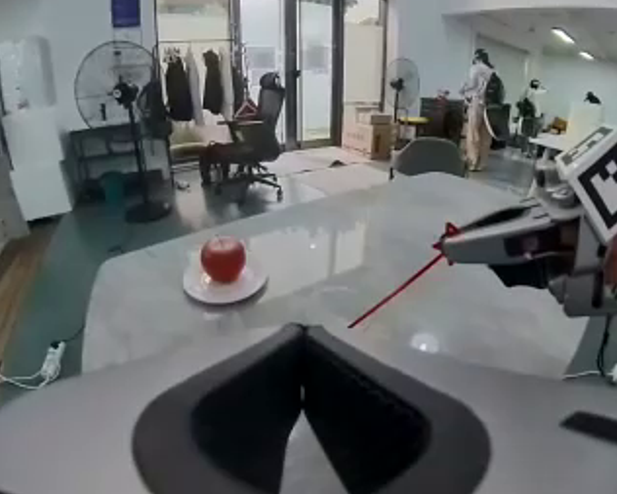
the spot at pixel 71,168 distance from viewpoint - 2.22 metres.
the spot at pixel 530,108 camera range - 4.43 metres.
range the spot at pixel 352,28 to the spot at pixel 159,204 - 3.42 metres.
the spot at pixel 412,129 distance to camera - 3.70 metres.
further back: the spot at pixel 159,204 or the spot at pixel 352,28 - The spot at pixel 352,28.
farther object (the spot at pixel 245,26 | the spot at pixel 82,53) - The spot at pixel 245,26.
